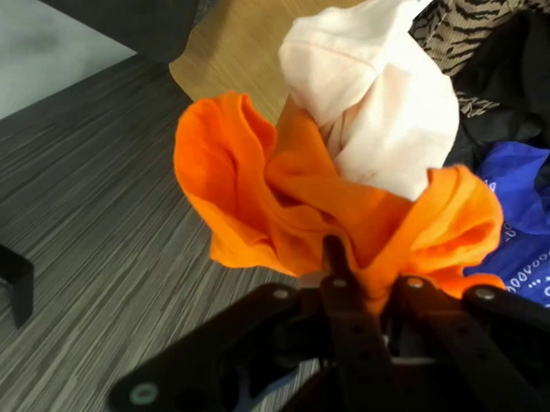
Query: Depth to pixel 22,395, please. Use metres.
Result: 0.374 metres, roughly.
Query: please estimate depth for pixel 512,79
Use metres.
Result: I'd say 0.369 metres.
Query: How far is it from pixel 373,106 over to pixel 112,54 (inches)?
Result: Close to 27.7 inches.
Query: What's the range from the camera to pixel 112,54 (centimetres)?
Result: Roughly 74.1 centimetres from the viewpoint.
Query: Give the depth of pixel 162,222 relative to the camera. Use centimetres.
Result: Looks like 58.5 centimetres.
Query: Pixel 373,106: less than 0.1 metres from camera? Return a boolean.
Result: false
